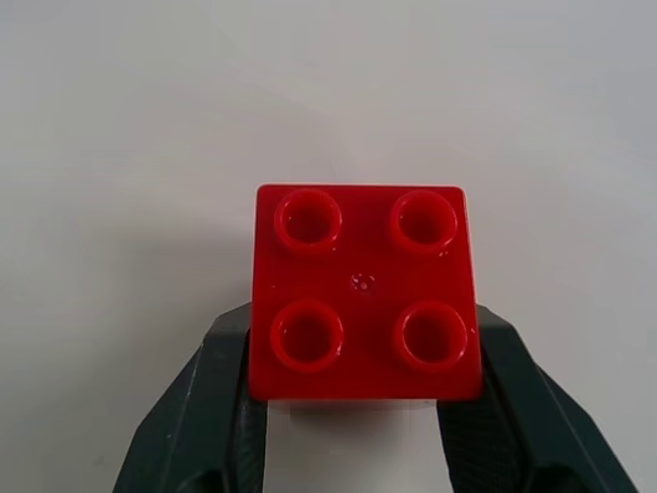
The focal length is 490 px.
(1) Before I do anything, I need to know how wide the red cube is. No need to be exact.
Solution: 3 cm
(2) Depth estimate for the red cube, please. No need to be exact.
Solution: 7 cm
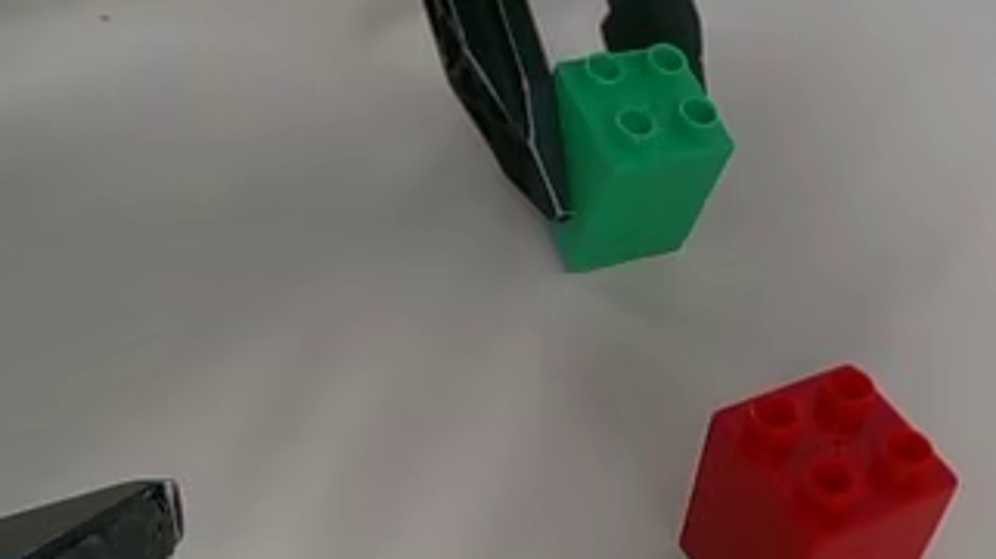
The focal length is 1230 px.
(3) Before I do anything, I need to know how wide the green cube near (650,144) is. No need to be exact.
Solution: 4 cm
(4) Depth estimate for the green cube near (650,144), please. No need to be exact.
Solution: 26 cm
